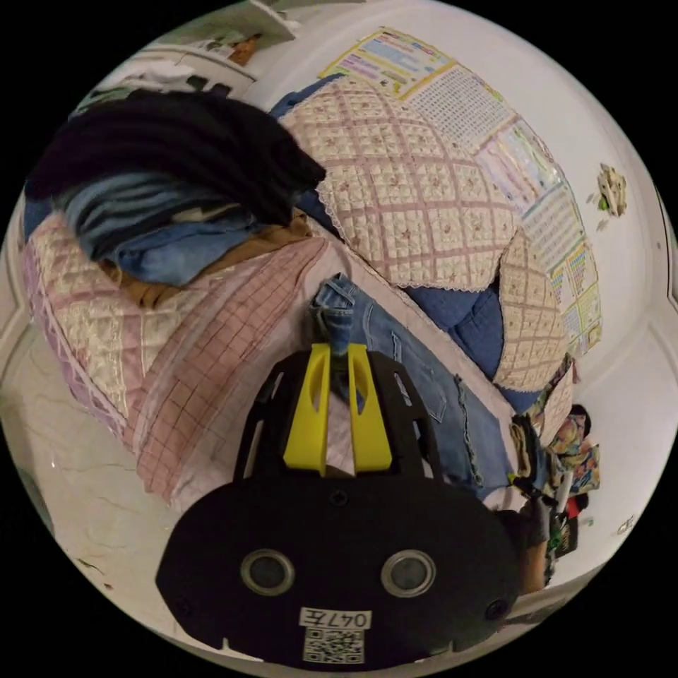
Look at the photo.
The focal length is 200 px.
What's the depth of the surface at 169,351 in this frame?
Around 8.1 inches.
The surface at 453,200 and the surface at 186,357: distance?
Around 42.2 inches.
distance from camera to the surface at 455,245?
Around 29.8 inches.
In this photo, does the surface at 186,357 lie less than 20 inches from the point the shot was taken from? Reply YES or NO.
YES.
which one closer to camera, the surface at 243,318 or the surface at 465,320?
The surface at 243,318.
